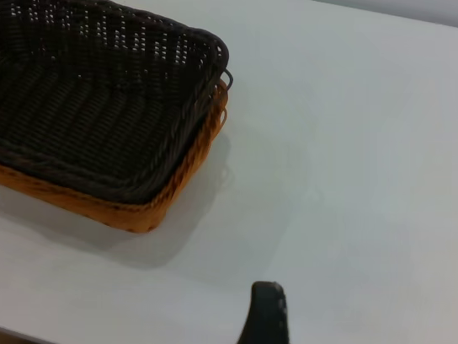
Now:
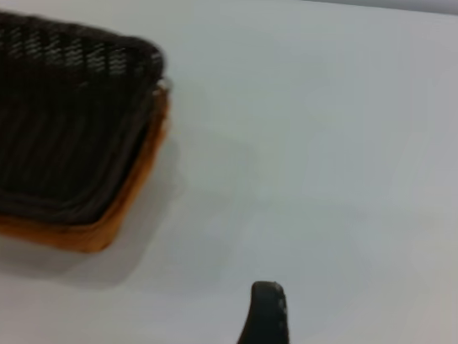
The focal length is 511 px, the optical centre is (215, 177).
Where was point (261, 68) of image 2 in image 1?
[319, 72]
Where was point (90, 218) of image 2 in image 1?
[143, 199]
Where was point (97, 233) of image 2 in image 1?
[147, 214]
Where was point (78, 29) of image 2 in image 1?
[145, 18]
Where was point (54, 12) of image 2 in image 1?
out of view
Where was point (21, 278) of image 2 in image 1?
[69, 250]
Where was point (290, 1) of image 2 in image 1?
[353, 8]
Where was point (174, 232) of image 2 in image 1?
[218, 223]
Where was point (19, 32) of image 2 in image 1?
[88, 15]
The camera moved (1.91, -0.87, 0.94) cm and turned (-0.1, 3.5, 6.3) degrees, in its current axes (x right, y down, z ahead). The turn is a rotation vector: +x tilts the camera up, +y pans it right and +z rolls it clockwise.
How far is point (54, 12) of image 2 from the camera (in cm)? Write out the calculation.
Same point in image 1: out of view, so can't triangulate
Depth by eye ≈ 73.8 cm
